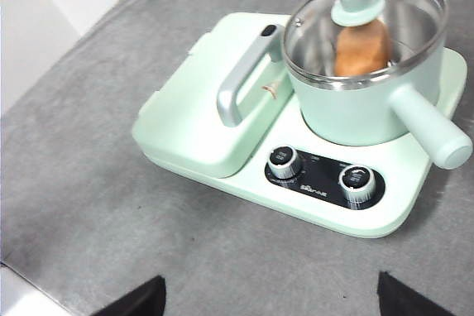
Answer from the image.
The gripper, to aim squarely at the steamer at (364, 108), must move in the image up.
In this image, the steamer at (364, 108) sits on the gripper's right.
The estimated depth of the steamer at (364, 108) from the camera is fourteen inches.
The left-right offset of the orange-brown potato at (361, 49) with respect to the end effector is three inches right.
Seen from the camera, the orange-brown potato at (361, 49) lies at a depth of fourteen inches.
